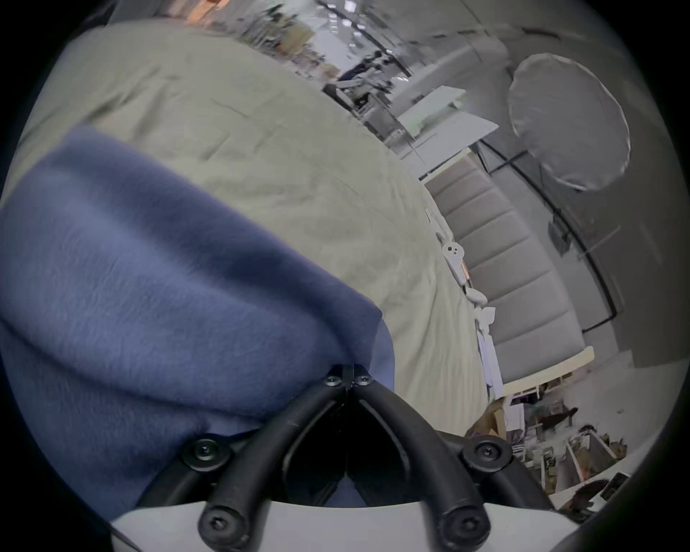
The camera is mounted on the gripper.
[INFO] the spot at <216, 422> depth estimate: 65 mm.
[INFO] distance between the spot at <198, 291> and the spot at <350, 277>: 127 mm.
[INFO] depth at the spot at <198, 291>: 81 mm.
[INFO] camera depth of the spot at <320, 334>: 111 mm.
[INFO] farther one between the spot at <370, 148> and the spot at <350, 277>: The spot at <370, 148>.
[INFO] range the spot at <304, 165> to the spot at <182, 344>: 217 mm.
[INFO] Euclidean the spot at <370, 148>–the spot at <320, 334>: 613 mm.
